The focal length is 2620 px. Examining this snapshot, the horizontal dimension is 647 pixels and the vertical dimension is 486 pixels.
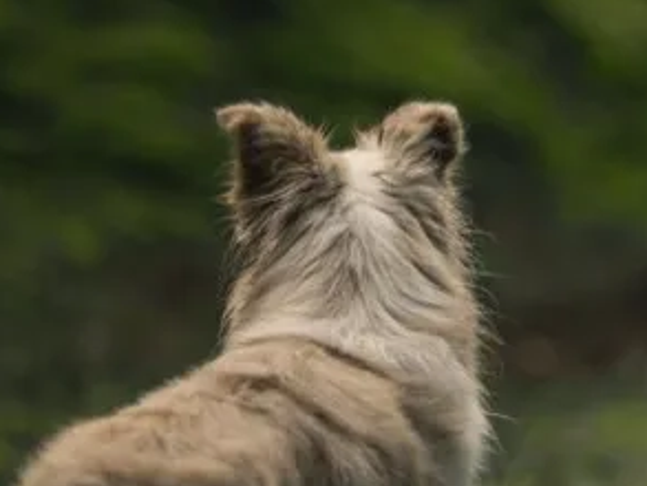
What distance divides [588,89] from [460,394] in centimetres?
1569

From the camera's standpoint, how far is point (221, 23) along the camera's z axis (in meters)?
19.3

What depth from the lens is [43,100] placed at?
17.2 metres

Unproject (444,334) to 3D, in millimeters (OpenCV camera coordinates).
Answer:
(275, 208, 5942)

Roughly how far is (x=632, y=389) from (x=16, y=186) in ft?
13.3

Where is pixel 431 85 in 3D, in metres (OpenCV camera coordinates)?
(0.78, -1.14, 18.83)

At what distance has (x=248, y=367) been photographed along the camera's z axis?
17.4ft

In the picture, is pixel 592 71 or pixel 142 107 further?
pixel 592 71

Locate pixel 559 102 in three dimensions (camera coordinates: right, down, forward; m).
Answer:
(1.87, -1.11, 20.66)

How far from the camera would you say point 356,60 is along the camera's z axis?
18832mm

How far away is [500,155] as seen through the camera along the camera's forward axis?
18.9m

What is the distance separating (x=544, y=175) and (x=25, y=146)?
13.9ft

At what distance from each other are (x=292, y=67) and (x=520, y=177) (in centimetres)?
182

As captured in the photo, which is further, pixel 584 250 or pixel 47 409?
pixel 584 250

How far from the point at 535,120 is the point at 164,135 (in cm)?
351

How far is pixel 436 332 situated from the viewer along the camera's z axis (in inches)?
233

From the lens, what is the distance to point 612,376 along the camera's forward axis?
14.9 m

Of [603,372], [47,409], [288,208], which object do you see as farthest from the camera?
[603,372]

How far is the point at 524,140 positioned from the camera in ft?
62.9

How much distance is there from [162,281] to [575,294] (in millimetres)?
2877

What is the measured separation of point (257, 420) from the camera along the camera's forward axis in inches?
196

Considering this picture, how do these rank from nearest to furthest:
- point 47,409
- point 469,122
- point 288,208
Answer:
1. point 288,208
2. point 47,409
3. point 469,122

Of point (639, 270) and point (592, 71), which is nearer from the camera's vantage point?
point (639, 270)
